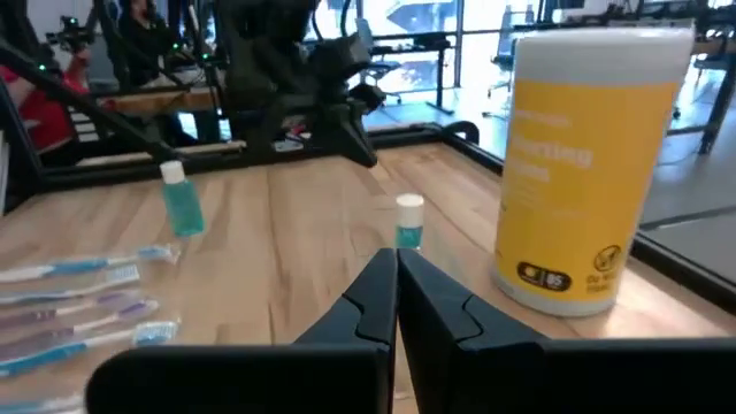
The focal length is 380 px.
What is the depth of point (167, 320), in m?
0.325
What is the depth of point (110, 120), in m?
0.598
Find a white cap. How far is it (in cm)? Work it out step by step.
Pixel: (409, 201)
Endpoints: (409, 193), (409, 227)
Span in the image = 227 - 193 = 34 px
True span ≈ 2.7 cm
Depth = focal length × true span / span in the image = 380 × 2.7 / 34 = 30.2 cm
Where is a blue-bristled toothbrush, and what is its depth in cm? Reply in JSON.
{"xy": [152, 332], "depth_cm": 30.5}
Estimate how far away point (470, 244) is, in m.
0.415
